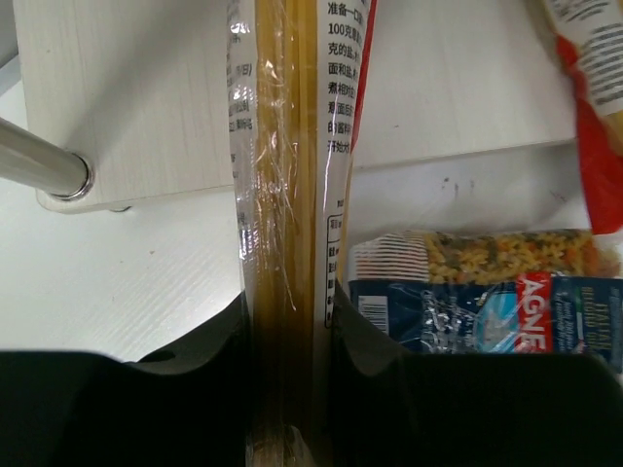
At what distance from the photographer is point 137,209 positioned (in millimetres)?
289

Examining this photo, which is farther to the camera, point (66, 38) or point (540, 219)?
point (540, 219)

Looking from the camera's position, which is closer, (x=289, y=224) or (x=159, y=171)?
(x=289, y=224)

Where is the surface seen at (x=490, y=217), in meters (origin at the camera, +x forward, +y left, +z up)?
(0.310, -0.145, 0.016)

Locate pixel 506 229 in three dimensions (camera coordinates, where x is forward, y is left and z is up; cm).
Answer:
(31.0, -15.9, 0.7)

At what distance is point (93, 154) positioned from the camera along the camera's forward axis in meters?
0.225

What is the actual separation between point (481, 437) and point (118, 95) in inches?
10.13

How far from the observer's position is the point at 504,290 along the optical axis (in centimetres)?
24.6

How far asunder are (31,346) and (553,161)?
1.426ft

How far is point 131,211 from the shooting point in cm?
28.8

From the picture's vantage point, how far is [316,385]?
0.320ft

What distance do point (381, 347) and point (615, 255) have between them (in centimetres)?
27.5

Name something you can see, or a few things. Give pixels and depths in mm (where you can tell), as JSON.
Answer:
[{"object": "silver shelf leg", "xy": [39, 165], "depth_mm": 186}, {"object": "long red-and-clear spaghetti bag", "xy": [286, 176]}]

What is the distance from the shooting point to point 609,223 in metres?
0.227

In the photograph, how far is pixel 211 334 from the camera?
0.089 metres

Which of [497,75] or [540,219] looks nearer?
[497,75]

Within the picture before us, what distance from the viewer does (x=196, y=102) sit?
231 mm

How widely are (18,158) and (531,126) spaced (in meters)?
0.288
